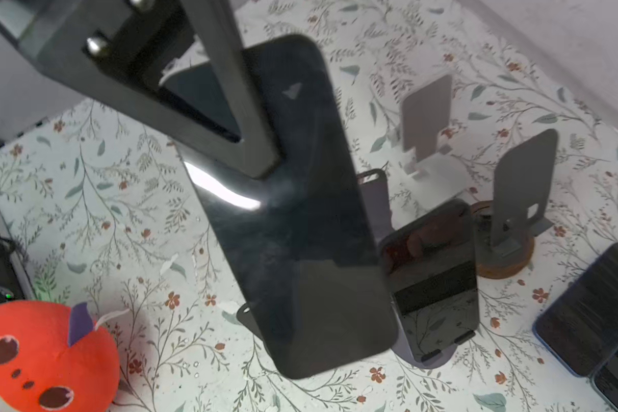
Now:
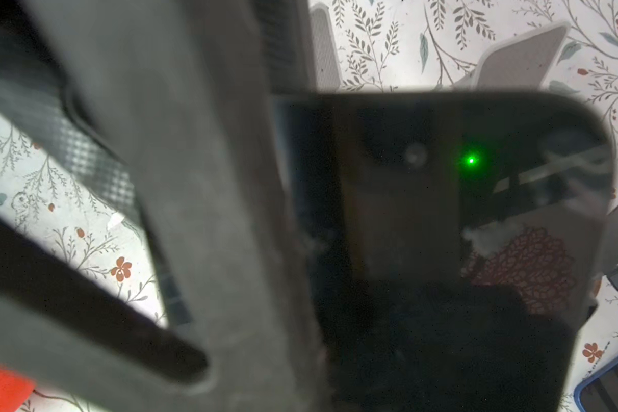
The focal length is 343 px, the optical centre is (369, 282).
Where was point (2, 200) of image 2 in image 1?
[83, 268]
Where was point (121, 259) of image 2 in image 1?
[172, 293]
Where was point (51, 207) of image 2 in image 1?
[118, 266]
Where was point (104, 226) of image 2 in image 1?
[158, 273]
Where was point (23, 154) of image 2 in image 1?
[97, 234]
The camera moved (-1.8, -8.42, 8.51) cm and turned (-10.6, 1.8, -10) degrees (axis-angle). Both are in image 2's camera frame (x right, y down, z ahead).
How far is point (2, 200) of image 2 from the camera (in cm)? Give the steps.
In image 1: (83, 268)
Lens distortion: small
With the camera's turn undone = (83, 268) rotated by (10.6, -1.8, 10) degrees = (65, 148)
Shift in x = 65 − 2 = 63 px
Pixels from centre = 65 − 369 = -304 px
Depth = (focal length × move right − pixels from centre × move ahead) / shift = (343 × (-1.8) − (-304) × 8.51) / 63 = (-617.4 − (-2587.04)) / 63 = 1969.64 / 63 = 31.3 cm
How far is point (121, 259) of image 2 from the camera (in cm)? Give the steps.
In image 1: (172, 293)
Lens distortion: small
With the camera's turn undone = (172, 293) rotated by (10.6, -1.8, 10) degrees = (160, 192)
Shift in y = 192 − 259 = -67 px
Pixels from centre = 192 − 282 = -90 px
Depth = (focal length × move down − pixels from centre × move ahead) / shift = (343 × (-8.42) − (-90) × 8.51) / (-67) = (-2888.06 − (-765.9)) / (-67) = -2122.16 / (-67) = 31.7 cm
